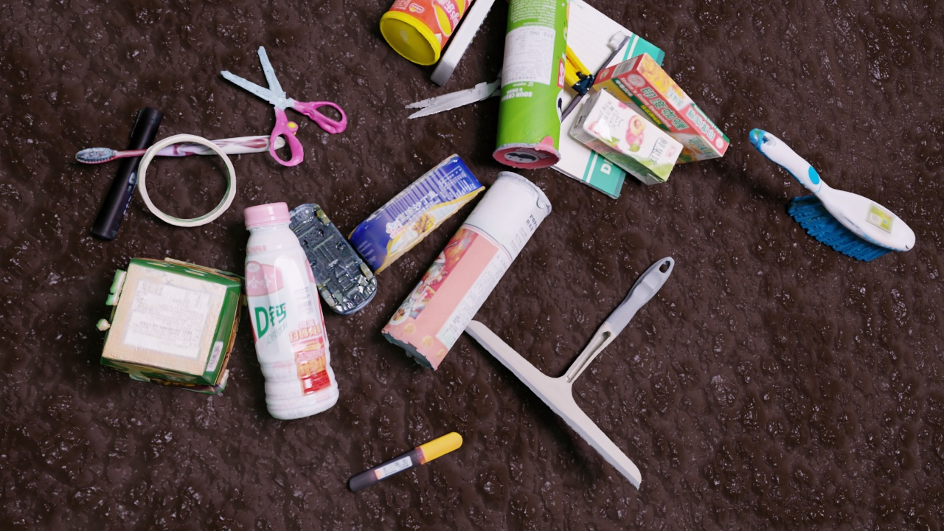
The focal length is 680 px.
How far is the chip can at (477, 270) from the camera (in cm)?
70.7
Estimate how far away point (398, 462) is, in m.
0.688
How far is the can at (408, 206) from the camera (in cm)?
69.4
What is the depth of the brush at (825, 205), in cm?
84.7
